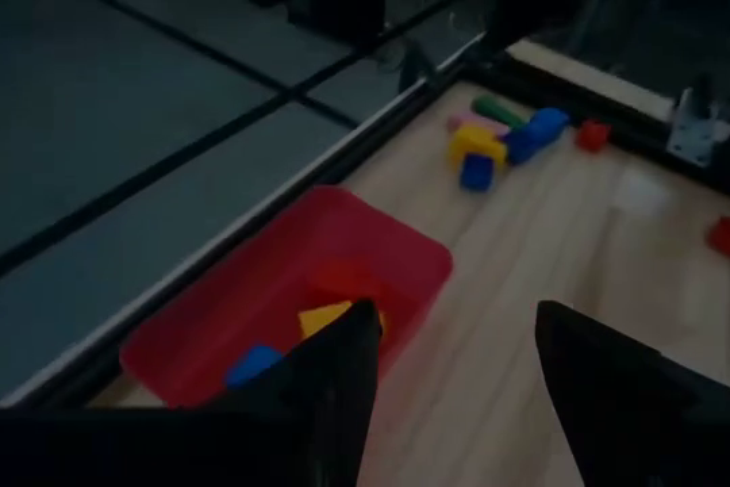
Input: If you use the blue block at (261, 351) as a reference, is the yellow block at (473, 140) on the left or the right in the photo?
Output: right
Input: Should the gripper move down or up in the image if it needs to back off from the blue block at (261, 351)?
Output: up
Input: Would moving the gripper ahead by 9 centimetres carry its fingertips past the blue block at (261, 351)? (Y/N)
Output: N
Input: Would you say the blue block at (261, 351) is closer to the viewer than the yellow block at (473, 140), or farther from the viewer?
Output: closer
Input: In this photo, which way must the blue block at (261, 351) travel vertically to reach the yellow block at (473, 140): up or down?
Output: up
